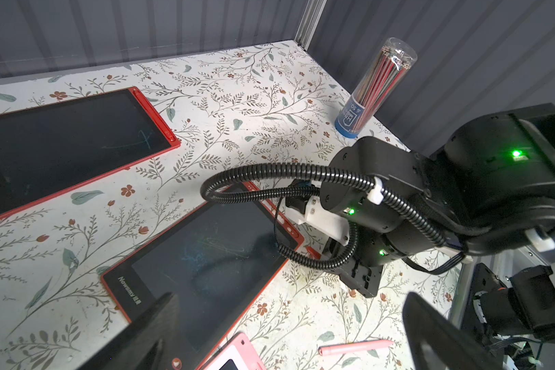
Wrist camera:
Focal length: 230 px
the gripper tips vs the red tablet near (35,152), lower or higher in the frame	lower
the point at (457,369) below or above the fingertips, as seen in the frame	below
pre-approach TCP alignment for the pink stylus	10.2cm right, 25.5cm down
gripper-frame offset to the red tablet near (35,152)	33.0cm left, 2.5cm down, 21.5cm forward
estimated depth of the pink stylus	31.6cm
